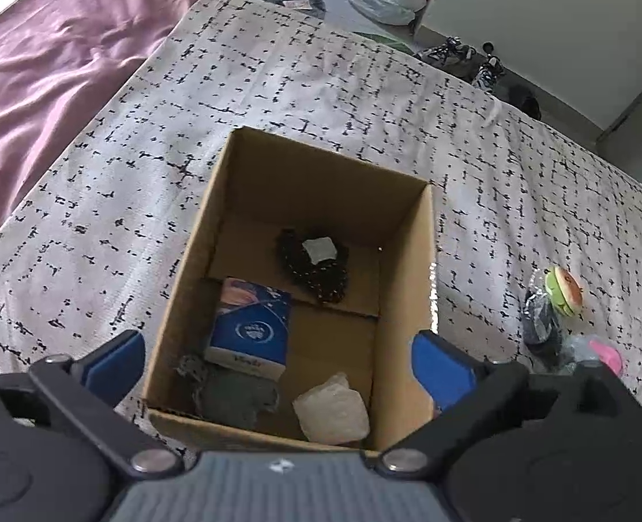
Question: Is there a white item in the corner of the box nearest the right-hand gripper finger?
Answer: Yes, a crumpled-looking white one.

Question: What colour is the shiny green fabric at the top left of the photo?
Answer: Pink

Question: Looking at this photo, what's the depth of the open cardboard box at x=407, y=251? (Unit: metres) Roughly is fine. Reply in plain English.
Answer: I'd estimate 0.32 m.

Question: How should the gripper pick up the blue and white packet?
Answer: Grip its sides gently to avoid crushing it.

